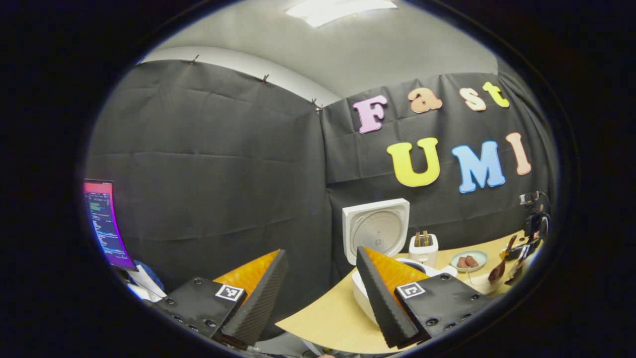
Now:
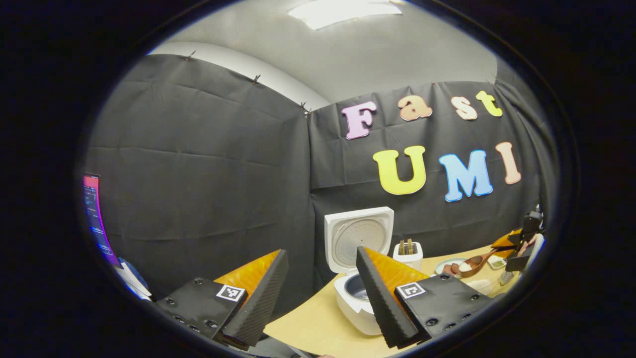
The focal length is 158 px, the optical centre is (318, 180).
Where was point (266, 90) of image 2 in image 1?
[276, 89]
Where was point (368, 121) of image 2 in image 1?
[380, 115]
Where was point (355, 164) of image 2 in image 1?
[369, 157]
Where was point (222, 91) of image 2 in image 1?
[233, 92]
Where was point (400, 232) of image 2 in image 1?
[416, 224]
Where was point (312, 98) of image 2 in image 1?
[322, 95]
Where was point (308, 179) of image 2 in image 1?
[323, 174]
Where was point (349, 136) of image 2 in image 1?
[362, 130]
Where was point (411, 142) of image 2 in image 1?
[424, 134]
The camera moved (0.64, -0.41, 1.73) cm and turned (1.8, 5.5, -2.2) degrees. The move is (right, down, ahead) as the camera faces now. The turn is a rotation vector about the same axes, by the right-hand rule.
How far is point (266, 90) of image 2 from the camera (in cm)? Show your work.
Same point in image 1: (276, 89)
Lens distortion: too large to triangulate
Estimated depth ≈ 102.8 cm
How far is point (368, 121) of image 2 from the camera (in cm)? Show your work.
Same point in image 1: (380, 115)
Lens distortion: too large to triangulate
Estimated depth ≈ 109.5 cm
